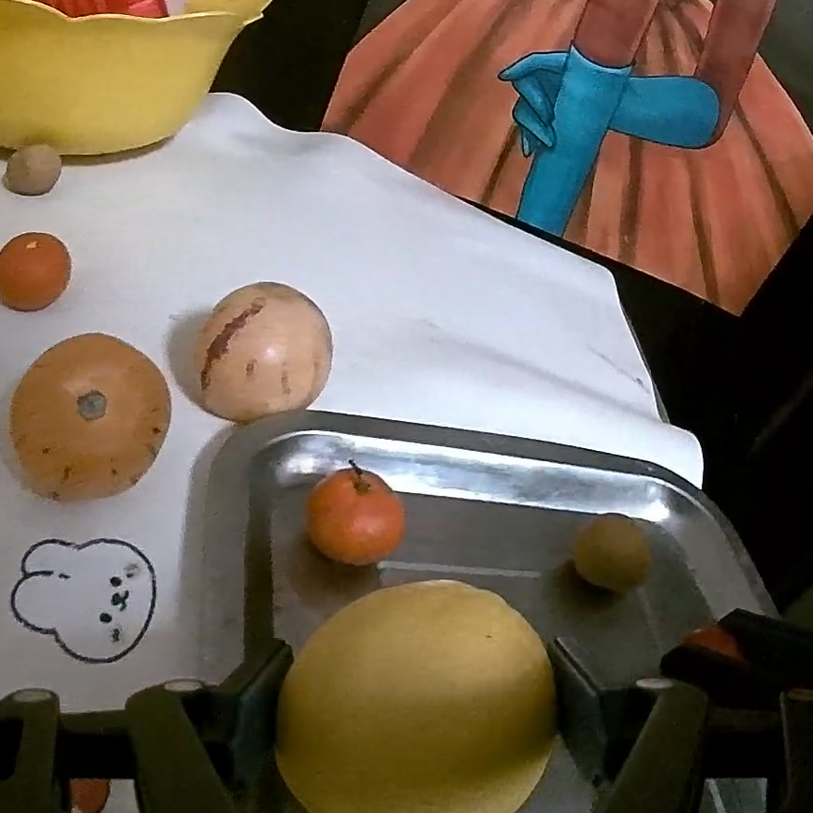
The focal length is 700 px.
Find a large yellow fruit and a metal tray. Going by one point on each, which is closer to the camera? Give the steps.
Large yellow fruit: pixel (419, 704), depth ≈ 11.8 cm
Metal tray: pixel (497, 510), depth ≈ 25.0 cm
Compare the depths: 11.8 < 25.0
Closer to the camera: large yellow fruit
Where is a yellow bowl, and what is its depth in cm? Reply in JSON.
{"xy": [24, 76], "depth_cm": 25.6}
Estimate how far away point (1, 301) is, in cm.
23.3
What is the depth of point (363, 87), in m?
0.649
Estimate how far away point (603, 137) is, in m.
0.686
